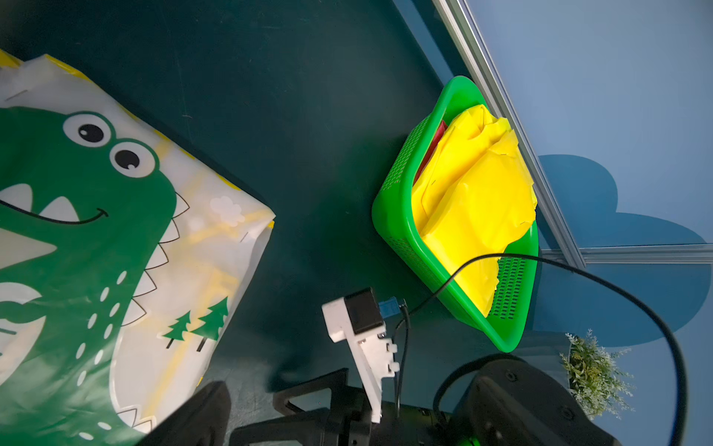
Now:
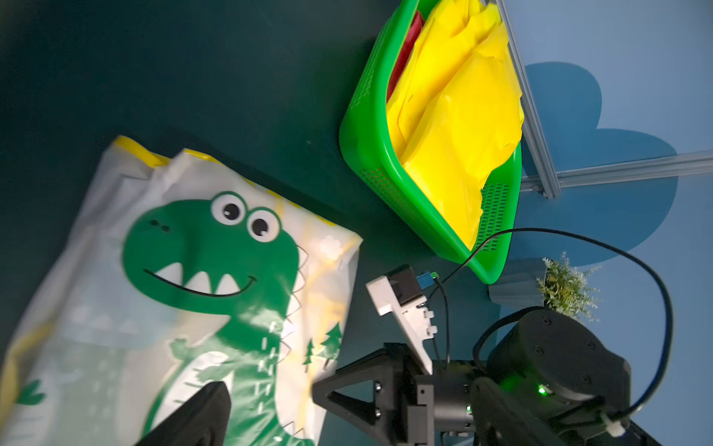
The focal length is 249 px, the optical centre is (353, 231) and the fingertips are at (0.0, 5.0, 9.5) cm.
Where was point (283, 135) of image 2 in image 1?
[327, 205]
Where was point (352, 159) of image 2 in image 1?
[382, 229]
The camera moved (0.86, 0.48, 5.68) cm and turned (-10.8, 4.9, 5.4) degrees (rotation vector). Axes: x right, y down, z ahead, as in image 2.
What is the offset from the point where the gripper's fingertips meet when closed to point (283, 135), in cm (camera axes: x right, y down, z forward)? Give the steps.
Same point in image 1: (327, 205)
Lens distortion: small, but non-square pixels can throw off triangulation
Depth ≈ 24.9 cm
Right of the camera ≈ -7.0 cm
Down from the camera ≈ -9.0 cm
From the fingertips = (right, down, depth) − fingertips = (-7.0, -9.0, 24.9) − (0.0, 5.0, 9.5) = (-7.0, -14.0, 15.4) cm
Between the fingers? no
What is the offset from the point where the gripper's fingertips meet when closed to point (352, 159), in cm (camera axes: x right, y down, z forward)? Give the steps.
Same point in image 1: (382, 229)
Lens distortion: small, but non-square pixels can throw off triangulation
Depth ≈ 27.1 cm
Right of the camera ≈ -0.1 cm
Down from the camera ≈ -7.3 cm
From the fingertips = (right, down, depth) − fingertips = (-0.1, -7.3, 27.1) − (0.0, 5.0, 9.5) = (-0.1, -12.3, 17.6) cm
Between the fingers? no
